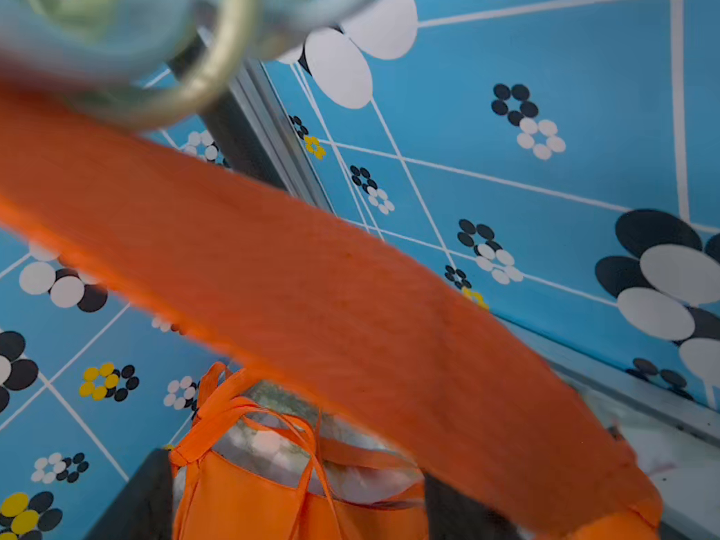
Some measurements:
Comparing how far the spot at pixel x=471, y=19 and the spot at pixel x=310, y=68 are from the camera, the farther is the spot at pixel x=310, y=68.
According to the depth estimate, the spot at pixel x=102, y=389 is 57 cm from the camera.
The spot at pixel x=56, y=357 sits 52 cm from the camera.
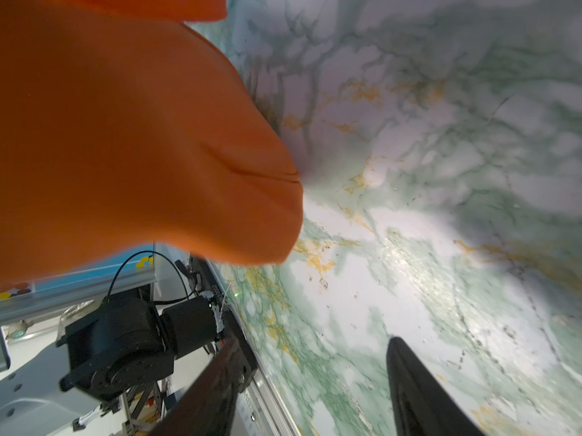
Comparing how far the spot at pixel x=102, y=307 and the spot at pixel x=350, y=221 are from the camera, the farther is the spot at pixel x=102, y=307.
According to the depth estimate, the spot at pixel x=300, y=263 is 21 cm from the camera.
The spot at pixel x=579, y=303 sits 9 cm from the camera.
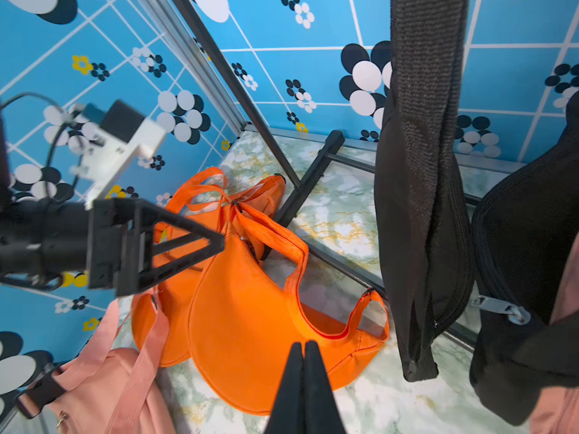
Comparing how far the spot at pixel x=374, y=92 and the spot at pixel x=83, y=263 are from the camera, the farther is the spot at pixel x=374, y=92.
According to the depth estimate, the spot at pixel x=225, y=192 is 64 cm from the camera.
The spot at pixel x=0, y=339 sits 54 cm from the camera.
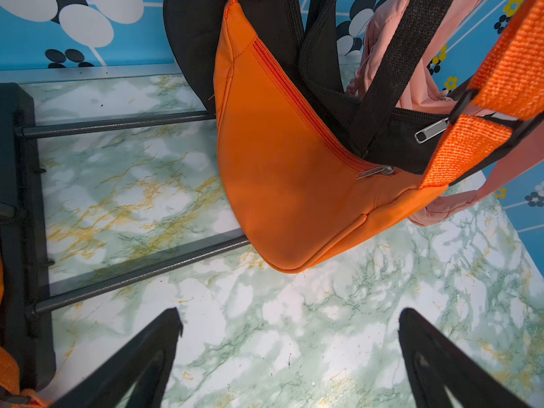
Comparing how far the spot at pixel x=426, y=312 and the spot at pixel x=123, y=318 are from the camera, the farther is the spot at pixel x=426, y=312.
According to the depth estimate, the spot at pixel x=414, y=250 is 39 cm from the camera.
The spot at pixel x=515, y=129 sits 10 cm from the camera.
